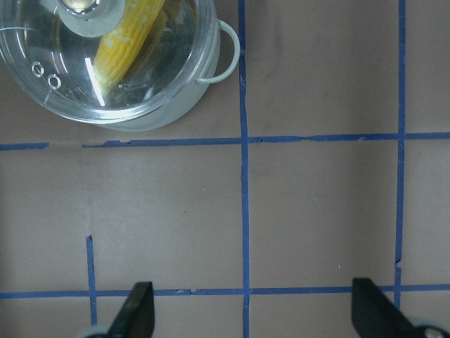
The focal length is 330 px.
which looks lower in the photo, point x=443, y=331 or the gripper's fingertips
Point x=443, y=331
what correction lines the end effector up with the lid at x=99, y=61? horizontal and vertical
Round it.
Left: 17 cm, up: 16 cm
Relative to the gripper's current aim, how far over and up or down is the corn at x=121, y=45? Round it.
Left: 14 cm, up: 18 cm
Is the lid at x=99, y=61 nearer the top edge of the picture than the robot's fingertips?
Yes
